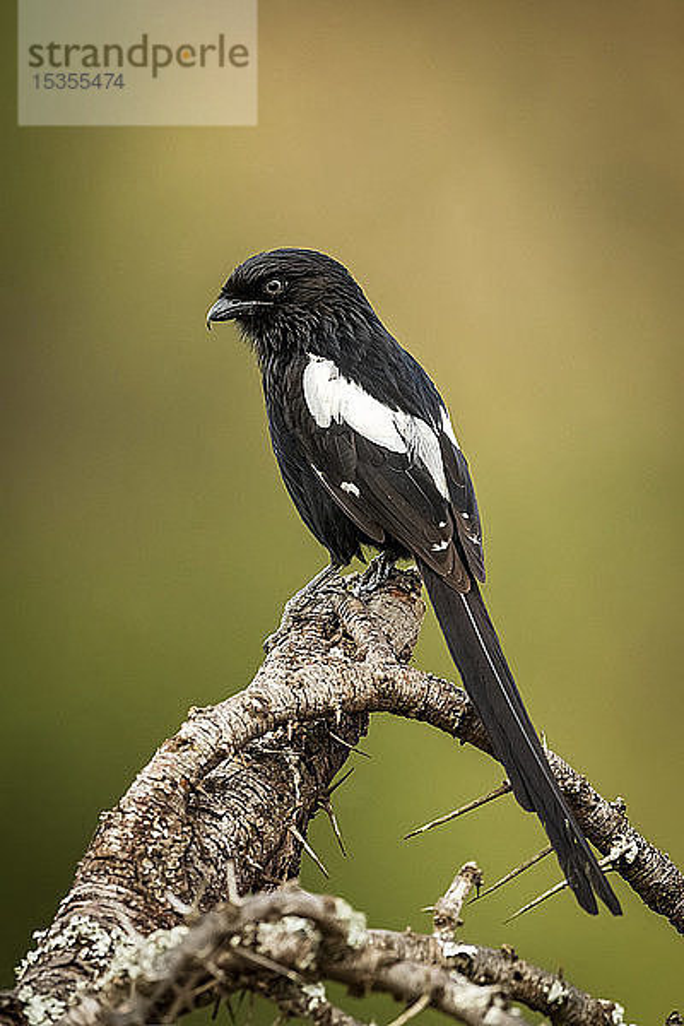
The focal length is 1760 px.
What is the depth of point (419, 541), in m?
0.707
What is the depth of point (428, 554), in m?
0.699
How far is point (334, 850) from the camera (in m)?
1.019
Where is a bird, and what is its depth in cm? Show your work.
Location: (392, 489)
Edge pixels: (264, 253), (613, 910)
Size in pixels = sqrt((613 - 264)^2 + (910 - 253)^2) = 744 px
Actual size: about 32.0 cm
Distance = focal length * actual size / size in pixels = 1760 * 32.0 / 744 = 75.7 cm
